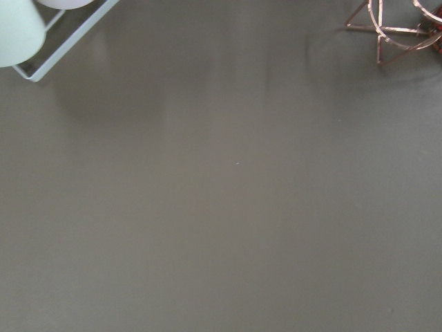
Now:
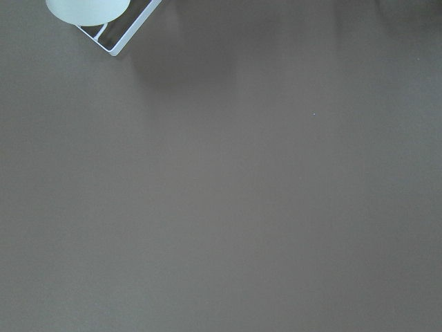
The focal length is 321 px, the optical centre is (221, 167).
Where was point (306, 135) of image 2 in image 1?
[198, 204]
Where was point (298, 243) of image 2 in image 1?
[178, 317]
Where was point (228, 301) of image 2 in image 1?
out of view
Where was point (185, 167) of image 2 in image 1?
[61, 227]
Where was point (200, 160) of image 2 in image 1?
[80, 221]
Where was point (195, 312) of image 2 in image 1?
out of view
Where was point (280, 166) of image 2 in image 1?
[168, 234]
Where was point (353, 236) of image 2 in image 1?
[233, 311]
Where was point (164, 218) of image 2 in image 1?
[30, 283]
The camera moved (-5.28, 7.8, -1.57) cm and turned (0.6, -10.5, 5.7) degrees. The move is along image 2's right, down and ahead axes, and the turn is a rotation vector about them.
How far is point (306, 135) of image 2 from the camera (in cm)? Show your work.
Match in image 1: (198, 204)
Lens distortion: small
Without the rotation = (198, 204) rotated by (-0.6, 10.5, -5.7) degrees = (261, 207)
Parallax in y = 207 − 135 = 72 px
Pixels from centre = 207 − 167 = 40 px
Depth = (focal length × move down − pixels from centre × move ahead) / parallax = (321 × 7.8 − 40 × (-1.57)) / 72 = (2503.8 − (-62.8)) / 72 = 2566.6 / 72 = 35.6 cm
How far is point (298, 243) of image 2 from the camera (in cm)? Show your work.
Match in image 1: (178, 317)
Lens distortion: small
Without the rotation = (178, 317) rotated by (-0.6, 10.5, -5.7) degrees = (252, 321)
Parallax in y = 321 − 243 = 78 px
Pixels from centre = 321 − 167 = 154 px
Depth = (focal length × move down − pixels from centre × move ahead) / parallax = (321 × 7.8 − 154 × (-1.57)) / 78 = (2503.8 − (-241.78)) / 78 = 2745.58 / 78 = 35.2 cm
